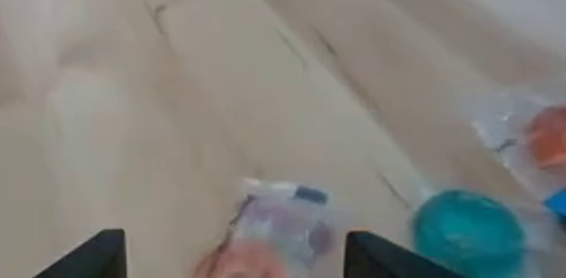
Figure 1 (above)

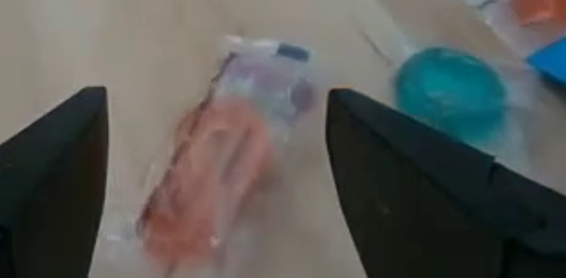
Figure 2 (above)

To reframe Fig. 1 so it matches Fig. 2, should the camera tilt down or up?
down

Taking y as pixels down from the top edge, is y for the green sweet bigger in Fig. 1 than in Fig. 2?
yes

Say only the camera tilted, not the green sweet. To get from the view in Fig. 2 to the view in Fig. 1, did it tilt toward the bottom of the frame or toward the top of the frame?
toward the top of the frame

